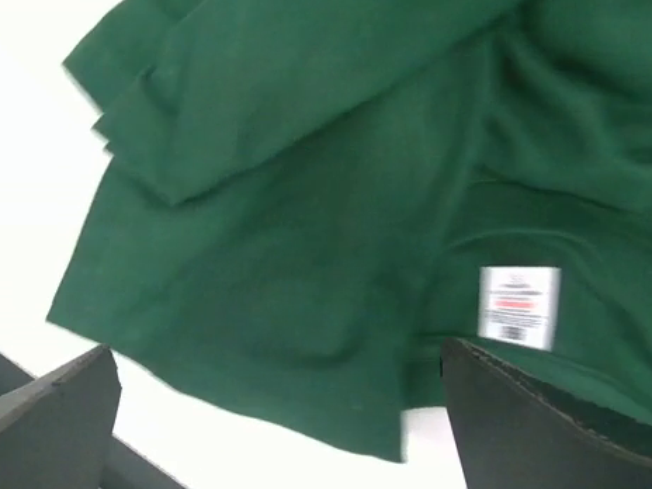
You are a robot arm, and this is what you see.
| forward end effector travel left to the cloth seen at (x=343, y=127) | 11.3 centimetres. |
| the cloth lateral offset from jaws | Right: 2.6 centimetres. |
